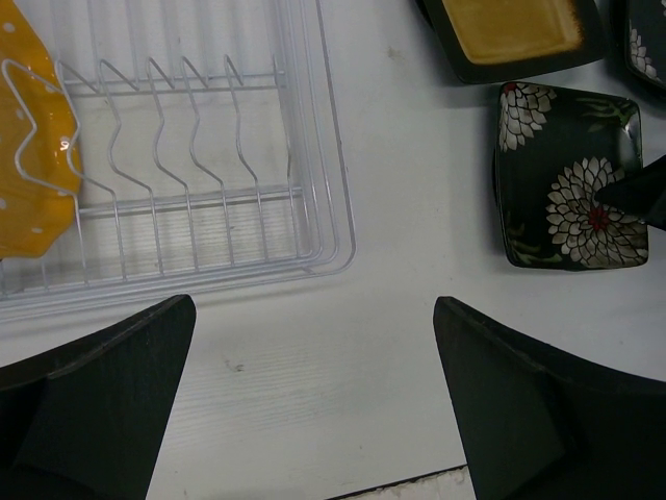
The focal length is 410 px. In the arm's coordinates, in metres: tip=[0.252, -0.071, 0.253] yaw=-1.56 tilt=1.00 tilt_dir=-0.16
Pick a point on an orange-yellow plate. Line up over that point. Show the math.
Orange-yellow plate: at (31, 156)
Spot straight below the gripper: (258, 296)
Error right in the picture ≈ -0.176 m
Error up in the picture ≈ 0.106 m
Picture right, in the arm's axes = (cos(yaw), sin(yaw)) = (cos(-1.56), sin(-1.56)) = (0.011, -1.000)
Picture up, in the arm's axes = (-sin(yaw), cos(yaw)) = (1.000, 0.011)
Move = error right * picture right + error up * picture up = -0.176 * (0.011, -1.000) + 0.106 * (1.000, 0.011) = (0.104, 0.177) m
New position = tip + move = (0.252, -0.071) + (0.104, 0.177) = (0.356, 0.106) m
Length of the move = sqrt(0.104^2 + 0.177^2) = 0.205 m
Lined up before moving (within 0.02 m)? 0.205 >= 0.02, so no
